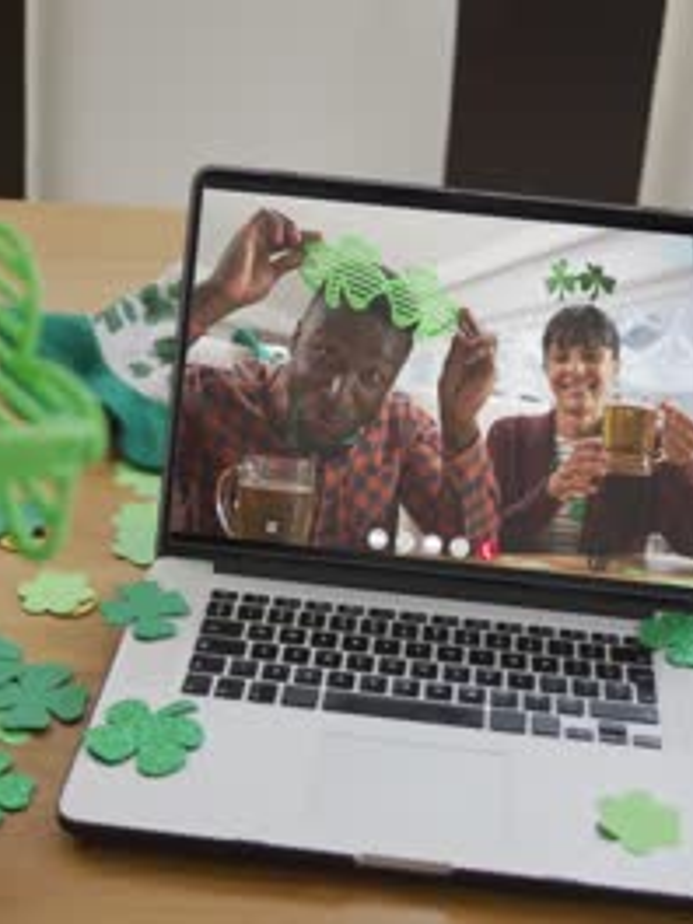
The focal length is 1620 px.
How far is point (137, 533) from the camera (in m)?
0.98
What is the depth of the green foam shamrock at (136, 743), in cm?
78.9
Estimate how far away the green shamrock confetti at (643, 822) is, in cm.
76.2
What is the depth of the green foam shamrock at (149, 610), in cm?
89.0
